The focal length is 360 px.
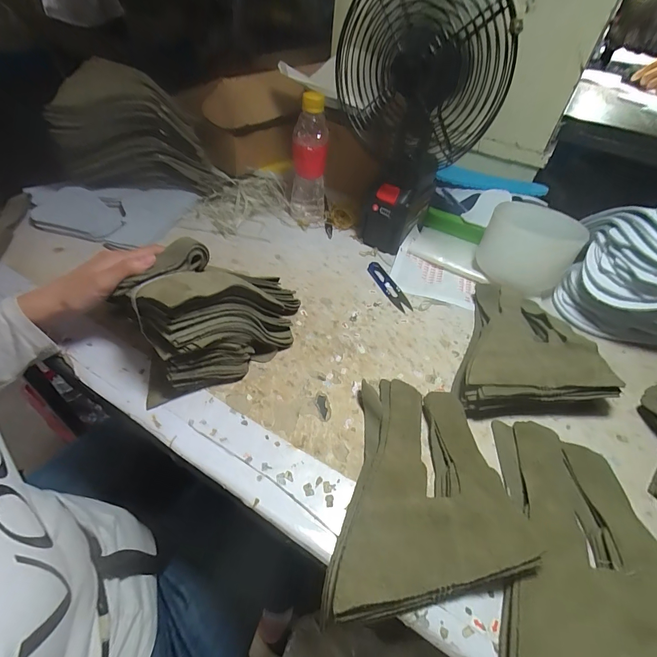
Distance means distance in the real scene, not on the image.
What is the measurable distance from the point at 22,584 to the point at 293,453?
20.0 centimetres

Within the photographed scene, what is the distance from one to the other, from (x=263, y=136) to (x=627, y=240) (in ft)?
1.953

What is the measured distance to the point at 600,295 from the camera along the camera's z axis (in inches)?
17.31

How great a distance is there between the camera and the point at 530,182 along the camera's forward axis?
65.7cm

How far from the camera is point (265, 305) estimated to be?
39.6cm

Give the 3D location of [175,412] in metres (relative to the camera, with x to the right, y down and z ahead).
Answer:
(-0.148, 0.081, 0.346)

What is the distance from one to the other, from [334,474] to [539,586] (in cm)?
16.8

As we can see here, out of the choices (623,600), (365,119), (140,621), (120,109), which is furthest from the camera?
(120,109)

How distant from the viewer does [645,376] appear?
1.393ft

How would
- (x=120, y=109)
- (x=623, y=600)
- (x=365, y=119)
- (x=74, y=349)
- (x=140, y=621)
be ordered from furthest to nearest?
(x=120, y=109) → (x=365, y=119) → (x=74, y=349) → (x=140, y=621) → (x=623, y=600)

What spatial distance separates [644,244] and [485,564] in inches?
15.53

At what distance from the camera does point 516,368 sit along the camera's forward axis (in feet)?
1.189

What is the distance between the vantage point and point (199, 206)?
617mm

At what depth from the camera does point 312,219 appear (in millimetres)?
621

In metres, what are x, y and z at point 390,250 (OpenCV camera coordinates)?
(0.098, -0.124, 0.564)

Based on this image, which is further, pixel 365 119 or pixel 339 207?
pixel 339 207

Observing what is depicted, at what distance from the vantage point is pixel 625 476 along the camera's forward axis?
0.336 metres

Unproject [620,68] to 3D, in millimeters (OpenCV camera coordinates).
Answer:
(867, -770, 1059)

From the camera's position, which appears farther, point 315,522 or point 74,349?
point 74,349

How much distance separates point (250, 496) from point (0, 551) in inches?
6.56

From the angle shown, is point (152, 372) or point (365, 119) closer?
point (152, 372)

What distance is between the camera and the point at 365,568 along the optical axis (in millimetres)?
256

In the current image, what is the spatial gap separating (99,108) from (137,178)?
0.104m
